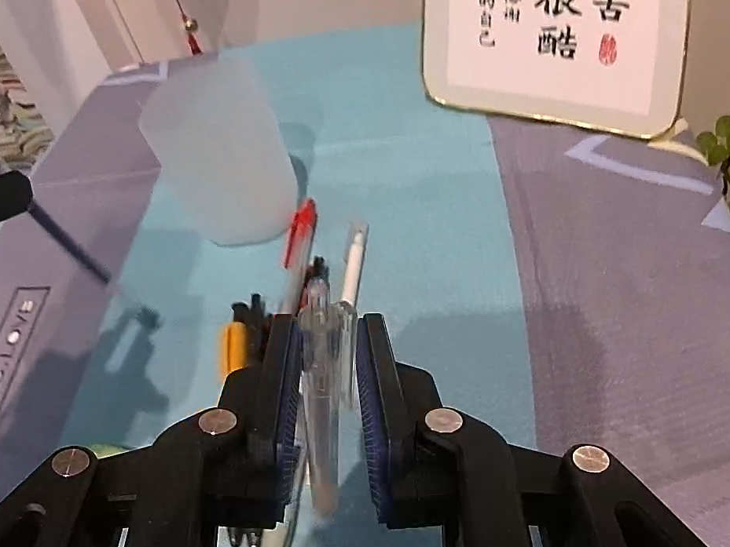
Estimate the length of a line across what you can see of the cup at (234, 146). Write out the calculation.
Real size: about 7.4 cm
Edge pixels: (161, 178), (279, 127)
Size in pixels = sqrt((279 - 161)^2 + (178 - 127)^2) = 129 px
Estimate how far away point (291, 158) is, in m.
0.350
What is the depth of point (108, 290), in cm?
30.0
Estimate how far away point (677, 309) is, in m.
0.202
